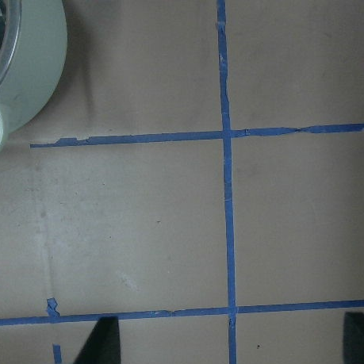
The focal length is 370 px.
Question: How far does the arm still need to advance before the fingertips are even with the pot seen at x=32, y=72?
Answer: 21.6 cm forward.

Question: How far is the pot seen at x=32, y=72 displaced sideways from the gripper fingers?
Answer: Maybe 17.9 cm left.

